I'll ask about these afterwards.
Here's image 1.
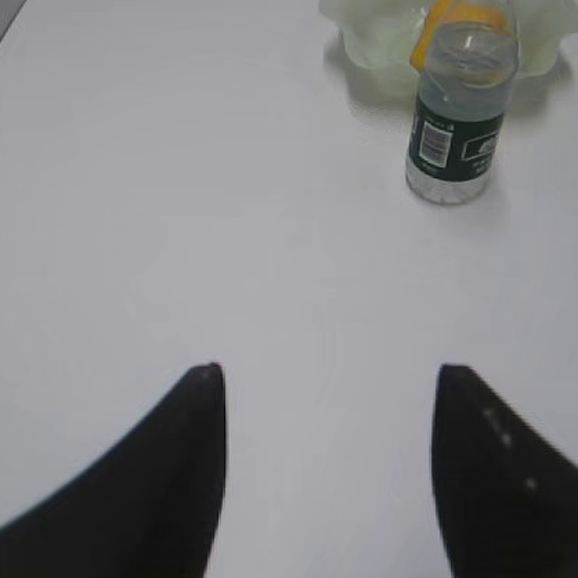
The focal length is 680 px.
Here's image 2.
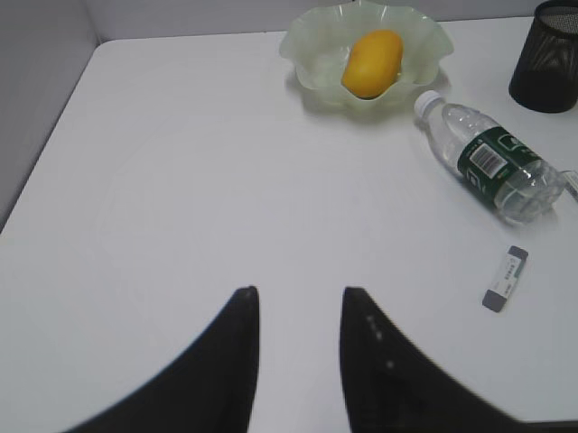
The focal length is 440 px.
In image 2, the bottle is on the right.
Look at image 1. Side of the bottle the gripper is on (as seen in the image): left
